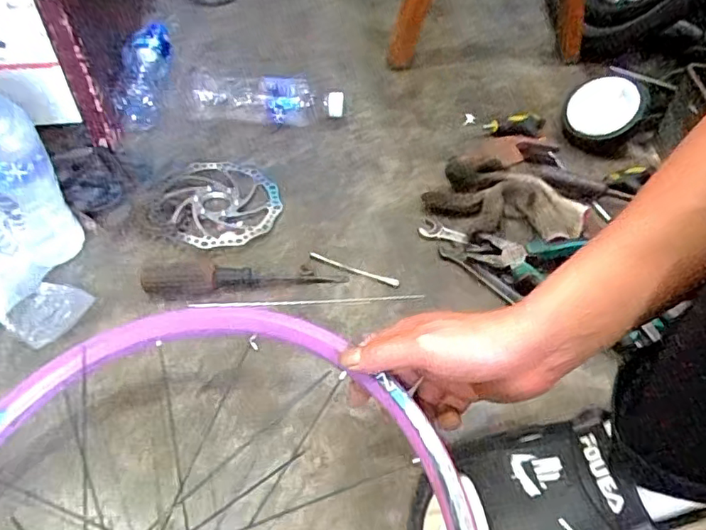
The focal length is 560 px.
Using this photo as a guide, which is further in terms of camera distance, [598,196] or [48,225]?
[598,196]

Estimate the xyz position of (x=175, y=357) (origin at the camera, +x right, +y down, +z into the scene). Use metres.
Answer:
(-0.173, 0.090, 0.542)

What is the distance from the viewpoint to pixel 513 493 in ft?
1.333

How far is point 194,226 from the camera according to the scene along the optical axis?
0.638 metres

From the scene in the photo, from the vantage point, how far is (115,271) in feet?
1.979

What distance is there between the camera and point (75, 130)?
708mm

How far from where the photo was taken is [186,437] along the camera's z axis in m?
0.497

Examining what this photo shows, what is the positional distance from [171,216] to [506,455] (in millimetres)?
441

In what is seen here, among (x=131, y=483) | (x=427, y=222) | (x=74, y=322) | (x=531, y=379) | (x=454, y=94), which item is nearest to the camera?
(x=531, y=379)

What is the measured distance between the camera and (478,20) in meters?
0.963

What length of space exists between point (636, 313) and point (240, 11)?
2.832 ft

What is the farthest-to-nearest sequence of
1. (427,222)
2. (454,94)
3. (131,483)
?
(454,94) → (427,222) → (131,483)

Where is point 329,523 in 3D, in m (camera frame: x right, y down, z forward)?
(-0.019, 0.211, 0.454)

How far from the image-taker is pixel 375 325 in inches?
22.66

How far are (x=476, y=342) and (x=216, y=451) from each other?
0.868 feet

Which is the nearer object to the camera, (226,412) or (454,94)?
(226,412)

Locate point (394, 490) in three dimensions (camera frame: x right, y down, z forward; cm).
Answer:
(3.5, 18.8, 46.5)

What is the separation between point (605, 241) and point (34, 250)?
55.1cm

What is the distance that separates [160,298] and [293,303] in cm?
14.0

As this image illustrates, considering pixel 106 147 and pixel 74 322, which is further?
pixel 106 147

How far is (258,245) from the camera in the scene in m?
0.636

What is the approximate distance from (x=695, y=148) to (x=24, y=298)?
603mm

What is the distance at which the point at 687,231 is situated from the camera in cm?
33.5
